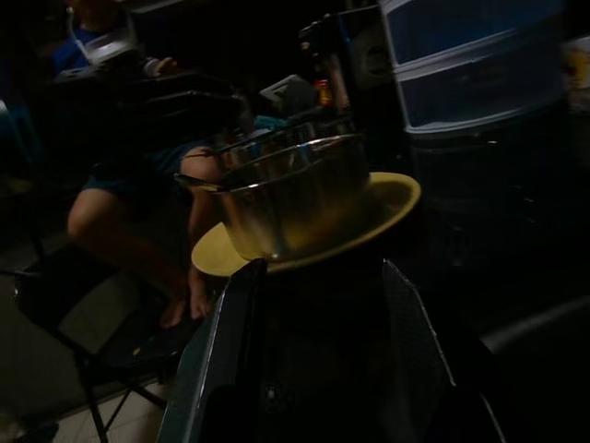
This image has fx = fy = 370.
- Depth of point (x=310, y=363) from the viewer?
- approximately 7.0 in
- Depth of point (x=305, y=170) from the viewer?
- approximately 10.3 in
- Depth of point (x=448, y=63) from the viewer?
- approximately 19.7 in
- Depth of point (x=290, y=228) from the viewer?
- approximately 10.7 in
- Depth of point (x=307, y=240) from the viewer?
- approximately 10.9 in
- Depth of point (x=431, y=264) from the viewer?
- approximately 9.0 in
